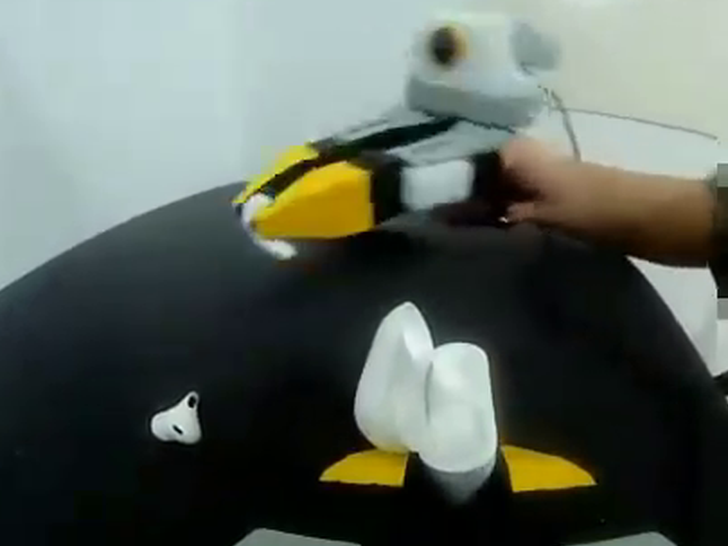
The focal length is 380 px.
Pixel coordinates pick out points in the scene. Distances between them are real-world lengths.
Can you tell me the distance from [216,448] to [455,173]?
0.503ft

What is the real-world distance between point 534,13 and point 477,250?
0.55 meters

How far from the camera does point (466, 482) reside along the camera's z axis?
8.8 centimetres

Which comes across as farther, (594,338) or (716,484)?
(594,338)

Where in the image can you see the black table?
(88, 351)

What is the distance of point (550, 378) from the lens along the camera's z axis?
15.2 cm

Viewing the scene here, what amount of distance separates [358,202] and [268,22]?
77.2 centimetres

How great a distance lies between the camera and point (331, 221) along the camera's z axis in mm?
151

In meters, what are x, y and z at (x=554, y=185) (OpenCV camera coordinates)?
(0.118, -0.056, 0.213)

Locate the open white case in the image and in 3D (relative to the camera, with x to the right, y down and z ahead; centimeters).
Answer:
[430, 401], at (1.8, 3.6, 10.2)

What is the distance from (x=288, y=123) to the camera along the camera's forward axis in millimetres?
773

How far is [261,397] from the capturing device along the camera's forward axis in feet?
0.52

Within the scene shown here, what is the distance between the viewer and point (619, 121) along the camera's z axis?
0.56 metres

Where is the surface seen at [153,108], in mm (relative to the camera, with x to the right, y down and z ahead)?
(-403, -286, 572)

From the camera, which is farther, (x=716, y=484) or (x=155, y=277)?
(x=155, y=277)

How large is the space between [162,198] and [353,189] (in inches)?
25.30

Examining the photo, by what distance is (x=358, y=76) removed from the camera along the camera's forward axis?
2.260 ft

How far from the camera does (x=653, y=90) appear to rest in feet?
1.68

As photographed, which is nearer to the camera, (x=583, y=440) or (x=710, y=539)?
(x=710, y=539)
